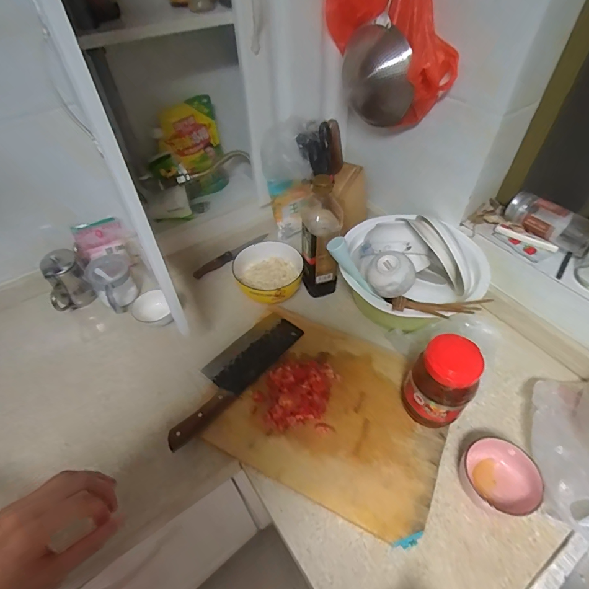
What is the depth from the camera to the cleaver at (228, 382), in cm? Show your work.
Edges: (167, 440), (294, 324)
Real span parallel to the image plane ≈ 32.0 cm
Span in pixels = √((294 - 167)² + (440 - 324)²) = 172 px
Focal length ≈ 370 px
Distance = focal length × real span / span in pixels = 370 × 32.0 / 172 = 68.8 cm
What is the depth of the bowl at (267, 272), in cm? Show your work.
Edges: (231, 270), (302, 270)
Real span parallel to the image plane ≈ 15.7 cm
Span in pixels = 302 - 231 = 71 px
Distance = focal length × real span / span in pixels = 370 × 15.7 / 71 = 81.8 cm
